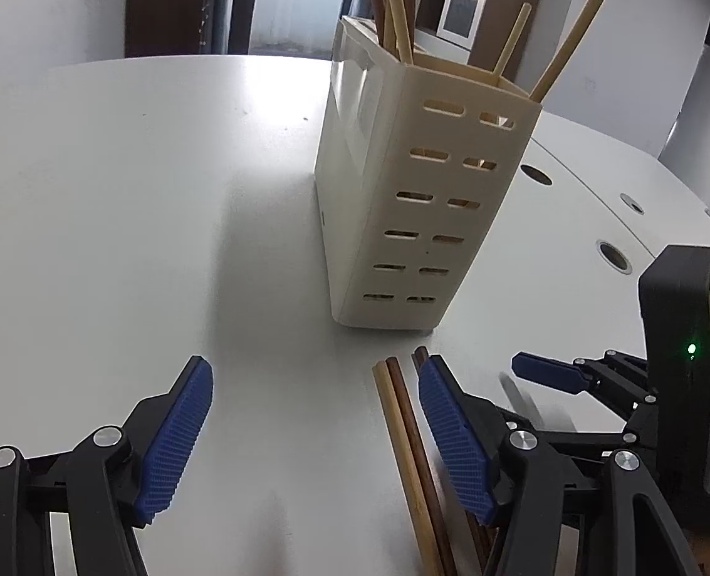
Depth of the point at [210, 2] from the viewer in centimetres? 169 cm
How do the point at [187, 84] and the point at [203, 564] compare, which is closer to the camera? the point at [203, 564]
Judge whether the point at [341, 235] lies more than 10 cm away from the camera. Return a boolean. true
